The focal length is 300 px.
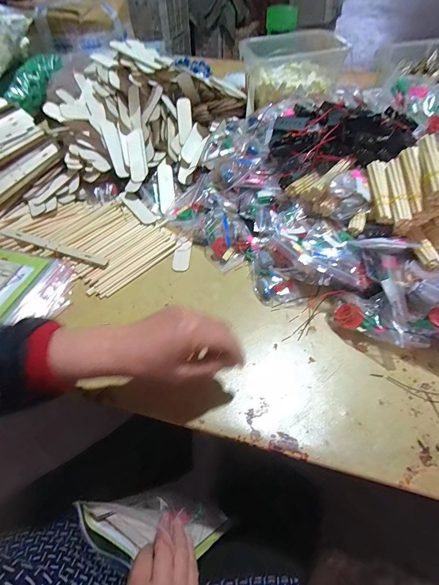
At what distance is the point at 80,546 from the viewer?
0.384 metres

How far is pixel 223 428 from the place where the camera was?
33.6cm

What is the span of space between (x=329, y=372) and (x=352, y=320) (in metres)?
0.074

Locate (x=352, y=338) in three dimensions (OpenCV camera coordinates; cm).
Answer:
(17.9, 6.2, 40.2)

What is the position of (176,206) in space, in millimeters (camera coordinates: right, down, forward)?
(-79, -157, 545)

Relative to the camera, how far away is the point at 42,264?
46.3cm

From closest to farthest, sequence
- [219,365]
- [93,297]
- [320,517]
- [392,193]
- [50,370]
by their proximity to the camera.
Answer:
[50,370] → [219,365] → [392,193] → [93,297] → [320,517]

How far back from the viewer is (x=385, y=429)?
0.334 meters

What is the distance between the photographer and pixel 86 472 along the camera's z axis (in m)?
0.527

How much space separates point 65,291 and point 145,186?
0.249 meters

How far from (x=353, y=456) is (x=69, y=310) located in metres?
0.406

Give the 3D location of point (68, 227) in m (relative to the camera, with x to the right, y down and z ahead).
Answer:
(-0.259, -0.112, 0.515)

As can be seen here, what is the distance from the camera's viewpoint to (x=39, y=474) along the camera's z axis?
19.07 inches

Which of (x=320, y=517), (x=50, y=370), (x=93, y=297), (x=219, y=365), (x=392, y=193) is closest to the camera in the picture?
(x=50, y=370)

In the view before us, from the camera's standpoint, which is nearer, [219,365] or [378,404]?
[219,365]

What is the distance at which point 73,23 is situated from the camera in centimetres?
79.3

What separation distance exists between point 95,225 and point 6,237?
5.52 inches

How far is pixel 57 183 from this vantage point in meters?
0.576

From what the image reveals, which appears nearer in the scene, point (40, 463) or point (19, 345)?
point (19, 345)

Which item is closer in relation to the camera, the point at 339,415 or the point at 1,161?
the point at 339,415

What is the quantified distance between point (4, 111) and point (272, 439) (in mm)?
723

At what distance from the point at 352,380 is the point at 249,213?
0.285 m

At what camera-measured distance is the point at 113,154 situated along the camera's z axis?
1.870 feet
